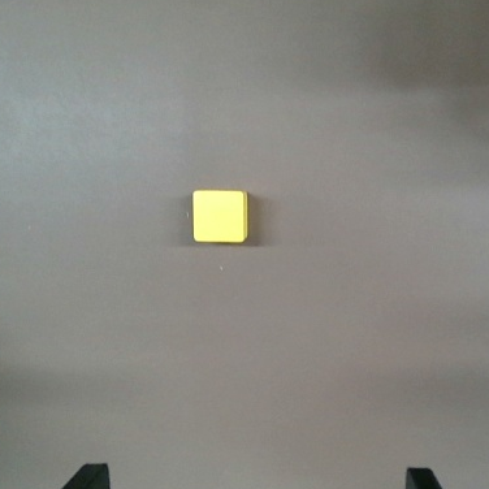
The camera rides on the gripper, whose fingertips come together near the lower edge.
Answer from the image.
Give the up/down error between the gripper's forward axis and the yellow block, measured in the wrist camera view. Up: 0.106 m.
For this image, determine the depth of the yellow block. About 0.496 m.
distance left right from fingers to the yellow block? Left: 0.062 m.
